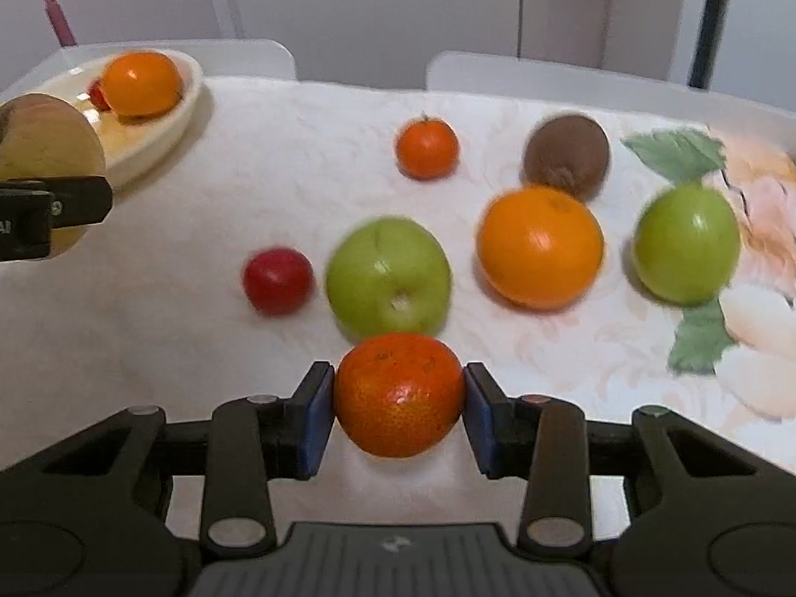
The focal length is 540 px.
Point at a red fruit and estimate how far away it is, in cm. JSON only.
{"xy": [279, 280], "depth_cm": 23.5}
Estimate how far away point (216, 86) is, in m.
0.410
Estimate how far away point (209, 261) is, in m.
0.274
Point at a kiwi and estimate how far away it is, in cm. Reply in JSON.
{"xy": [566, 156], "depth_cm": 27.2}
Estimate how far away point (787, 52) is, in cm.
31.5
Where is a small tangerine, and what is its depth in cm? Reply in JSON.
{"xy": [426, 147], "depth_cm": 29.7}
